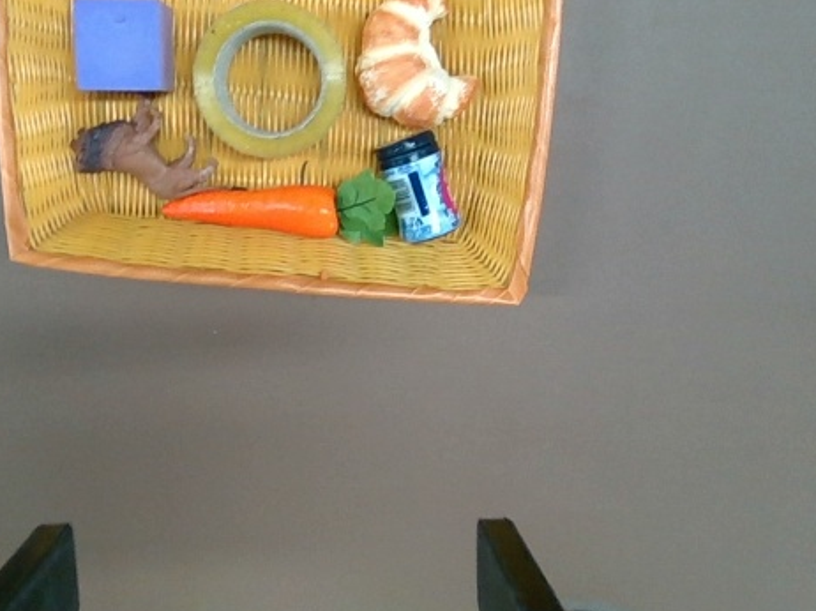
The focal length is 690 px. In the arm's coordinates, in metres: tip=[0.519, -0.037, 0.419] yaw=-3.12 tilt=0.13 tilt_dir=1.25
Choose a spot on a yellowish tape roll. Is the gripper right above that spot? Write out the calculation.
Yellowish tape roll: at (255, 20)
Where the gripper would land: (326, 239)
Error right in the picture: about -0.048 m
Error up in the picture: about 0.166 m
Picture right, in the arm's axes = (cos(yaw), sin(yaw)) = (cos(-3.12), sin(-3.12)) = (-1.000, -0.022)
Picture up, in the arm's axes = (-sin(yaw), cos(yaw)) = (0.022, -1.000)
Move = error right * picture right + error up * picture up = -0.048 * (-1.000, -0.022) + 0.166 * (0.022, -1.000) = (0.052, -0.165) m
New position = tip + move = (0.519, -0.037) + (0.052, -0.165) = (0.571, -0.202) m
Distance to move = sqrt(0.052^2 + (-0.165)^2) = 0.173 m
Lined up (within 0.02 m)? 0.173 >= 0.02, so no
